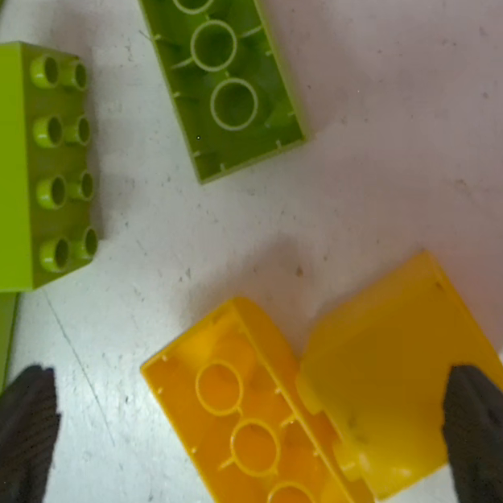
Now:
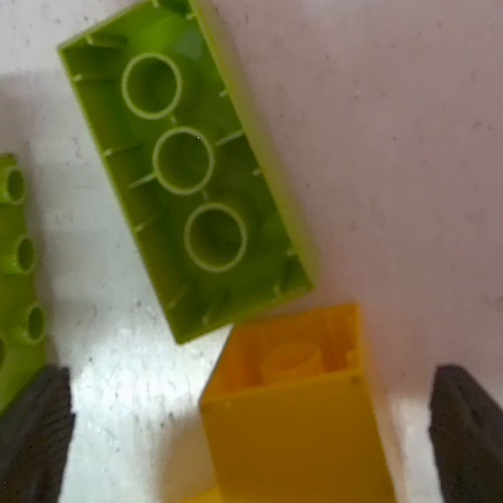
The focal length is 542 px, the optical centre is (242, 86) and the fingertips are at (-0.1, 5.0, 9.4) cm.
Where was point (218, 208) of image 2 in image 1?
[237, 81]
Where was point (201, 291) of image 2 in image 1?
[221, 146]
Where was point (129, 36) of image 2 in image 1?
out of view
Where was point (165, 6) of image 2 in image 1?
out of view
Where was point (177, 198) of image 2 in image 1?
[207, 74]
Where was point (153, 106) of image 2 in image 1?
[193, 4]
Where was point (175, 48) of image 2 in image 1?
out of view
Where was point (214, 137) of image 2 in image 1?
[238, 30]
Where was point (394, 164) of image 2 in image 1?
[379, 72]
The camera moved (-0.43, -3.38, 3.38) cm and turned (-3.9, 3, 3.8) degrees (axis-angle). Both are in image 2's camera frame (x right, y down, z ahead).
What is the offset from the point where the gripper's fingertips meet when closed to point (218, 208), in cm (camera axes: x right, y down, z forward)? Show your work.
Match in image 1: (237, 81)
Lens distortion: small
Corrected for the turn = (237, 81) rotated by (3.9, -3, -3.8) degrees = (207, 45)
Disparity in y = 45 - 208 = -163 px
Pixels from centre = 45 - 86 = -41 px
Depth = (focal length * move down - pixels from centre * move ahead) / disparity = (542 * (-3.38) - (-41) * 3.38) / (-163) = (-1831.96 - (-138.58)) / (-163) = -1693.38 / (-163) = 10.4 cm
Right of the camera = (x - centre x) * depth / focal length = (218 - 242) * 10.4 / 542 = -0.5 cm
Down from the camera = (y - centre y) * depth / focal length = (208 - 86) * 10.4 / 542 = 2.3 cm
From the fingertips = (right, down, depth) - fingertips = (-0.5, 2.3, 10.4) - (-0.1, 5.0, 9.4) = (-0.4, -2.7, 1.0) cm
Between the fingers? no
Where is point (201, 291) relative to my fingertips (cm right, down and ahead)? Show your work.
Match in image 1: (221, 146)
Lens distortion: small
Corrected for the turn = (221, 146) rotated by (3.9, -3, -3.8) degrees = (195, 111)
Disparity in y = 111 - 291 = -180 px
Pixels from centre = 111 - 86 = 25 px
Depth = (focal length * move down - pixels from centre * move ahead) / disparity = (542 * (-3.38) - 25 * 3.38) / (-180) = (-1831.96 - 84.5) / (-180) = -1916.46 / (-180) = 10.6 cm
Right of the camera ≈ -0.8 cm
Down from the camera ≈ 3.8 cm
From the fingertips = (right, down, depth) - fingertips = (-0.8, 3.8, 10.6) - (-0.1, 5.0, 9.4) = (-0.7, -1.2, 1.2) cm
Between the fingers? no
